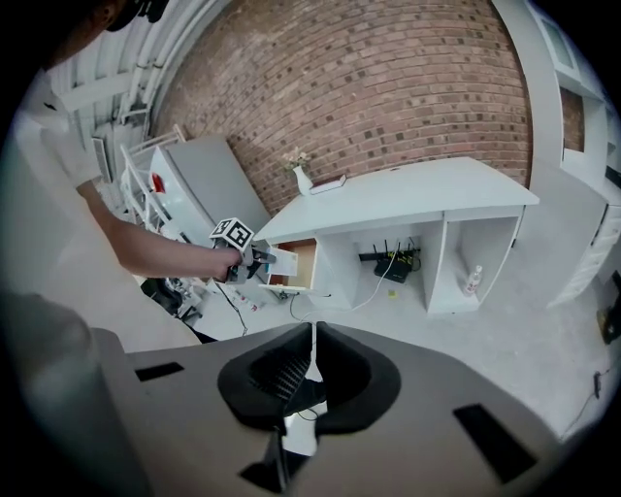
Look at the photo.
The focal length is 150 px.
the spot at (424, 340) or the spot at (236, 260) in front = The spot at (236, 260).
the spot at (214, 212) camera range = 94.2 centimetres.
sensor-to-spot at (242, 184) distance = 115.9 centimetres.
